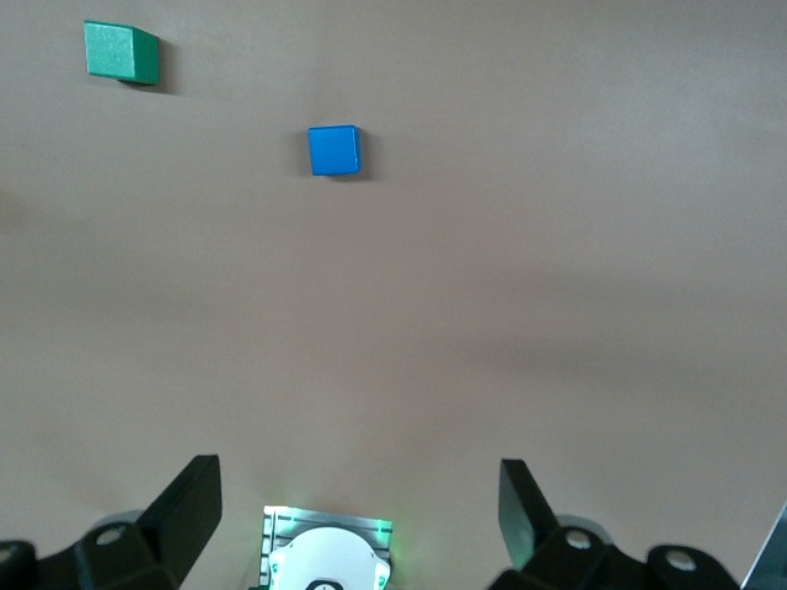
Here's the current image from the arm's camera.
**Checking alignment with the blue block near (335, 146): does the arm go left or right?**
Left.

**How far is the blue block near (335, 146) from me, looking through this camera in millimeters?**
Approximately 506 mm.

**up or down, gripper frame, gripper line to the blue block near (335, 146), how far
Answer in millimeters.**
Up by 179 mm.

